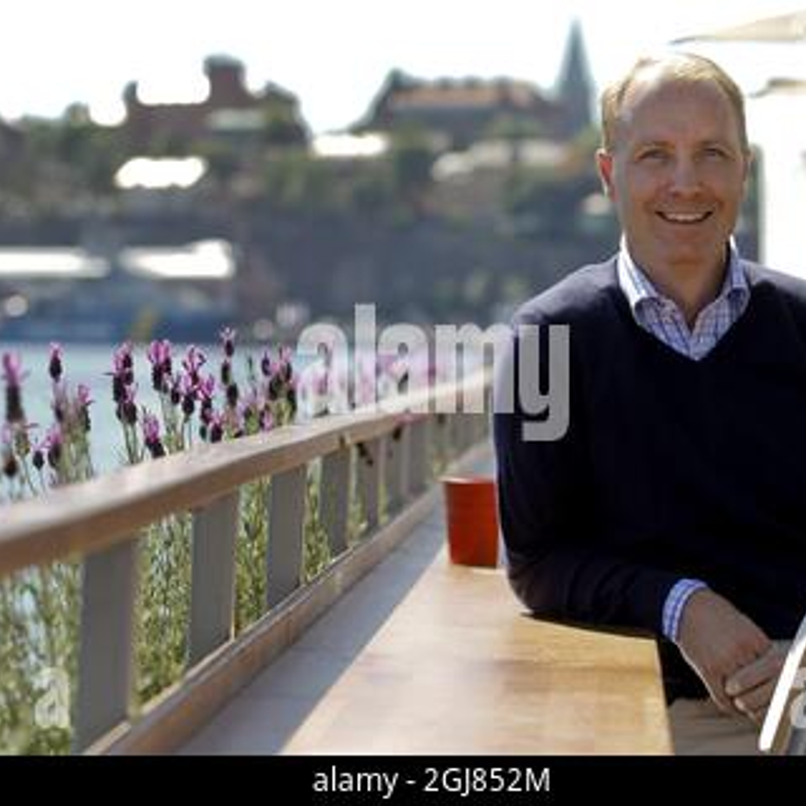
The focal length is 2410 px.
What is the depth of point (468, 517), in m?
3.076
